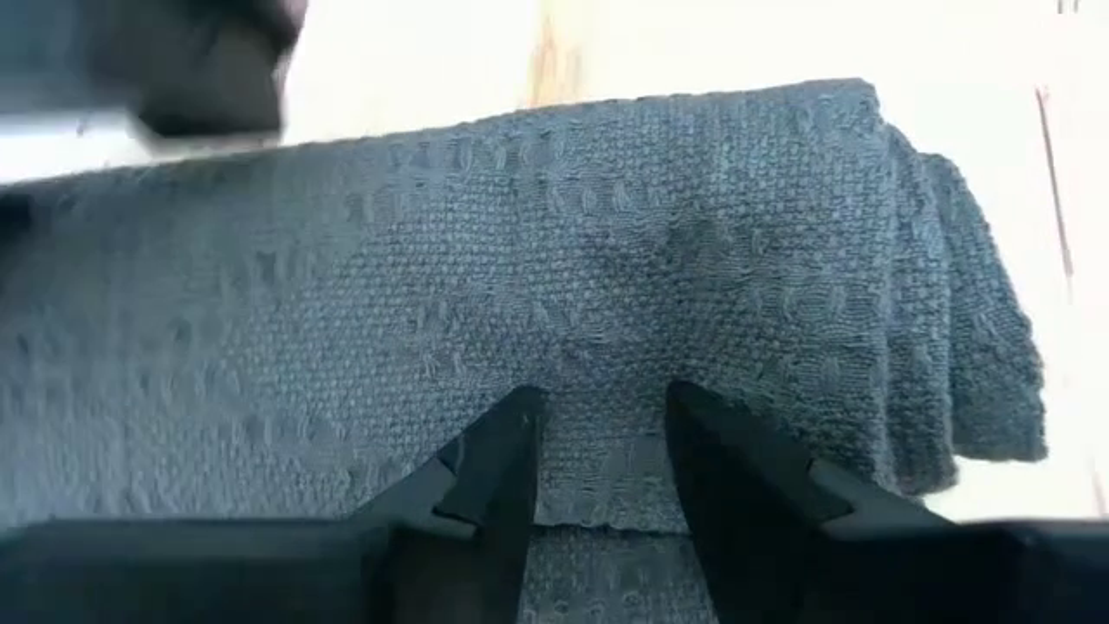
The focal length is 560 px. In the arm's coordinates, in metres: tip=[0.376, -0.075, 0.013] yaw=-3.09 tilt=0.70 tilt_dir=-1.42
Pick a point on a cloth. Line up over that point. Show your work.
Cloth: at (279, 305)
Where the gripper would land: (611, 417)
Gap right in the picture ≈ -0.071 m
Gap up in the picture ≈ 0.025 m
Picture right, in the arm's axes = (cos(yaw), sin(yaw)) = (cos(-3.09), sin(-3.09)) = (-0.999, -0.052)
Picture up, in the arm's axes = (-sin(yaw), cos(yaw)) = (0.052, -0.999)
Move = gap right × picture right + gap up × picture up = -0.071 × (-0.999, -0.052) + 0.025 × (0.052, -0.999) = (0.072, -0.021) m
New position = tip + move = (0.376, -0.075) + (0.072, -0.021) = (0.448, -0.096) m
Distance to move = √(0.072² + (-0.021)²) = 0.075 m
Lined up already (within 0.02 m)? 0.075 ≥ 0.02, so no
